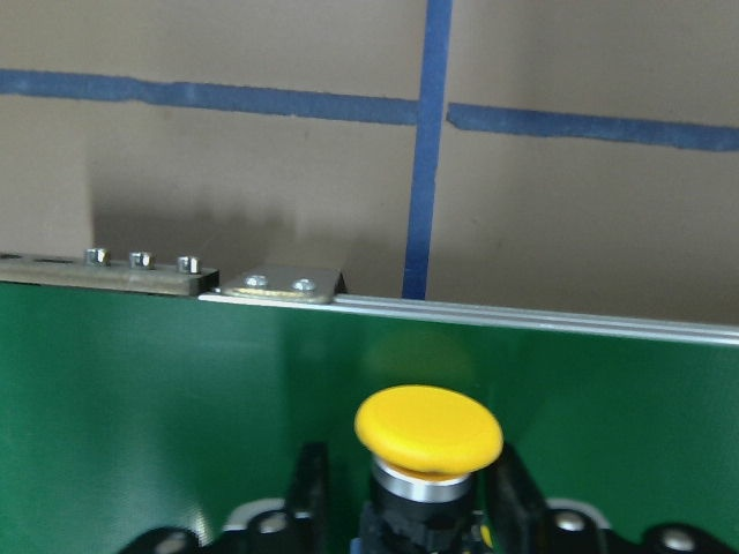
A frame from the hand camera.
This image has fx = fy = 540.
The distance between the lens and the spot at x=144, y=83 is 21.9 centimeters.
The camera is separated from the spot at x=544, y=134 by 22.1 centimeters.
The spot at x=676, y=423 sits 16.7 centimeters from the camera.
